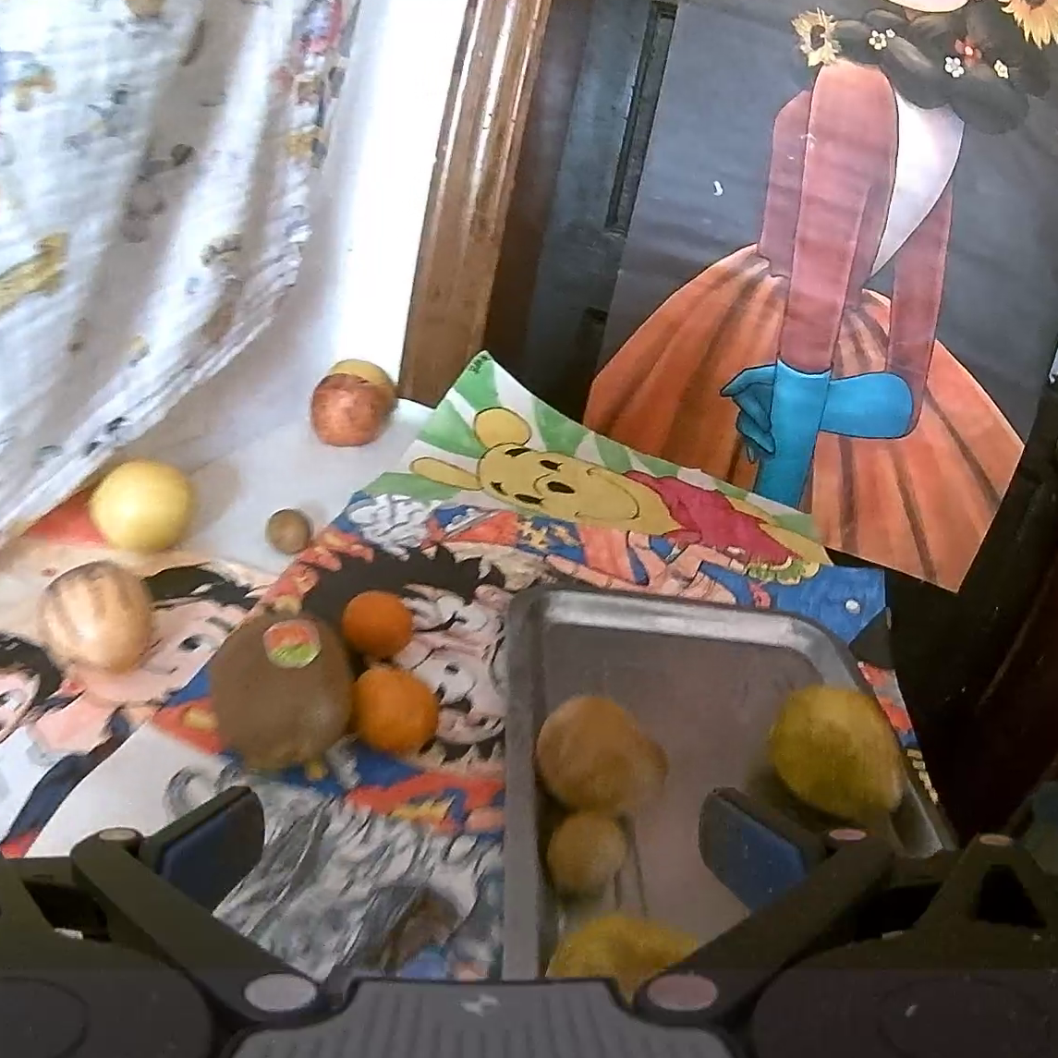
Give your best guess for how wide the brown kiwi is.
Width-wise, the brown kiwi comes in at 0.054 m.
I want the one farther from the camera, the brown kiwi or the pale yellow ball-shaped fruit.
Given the brown kiwi and the pale yellow ball-shaped fruit, the farther one from the lens is the pale yellow ball-shaped fruit.
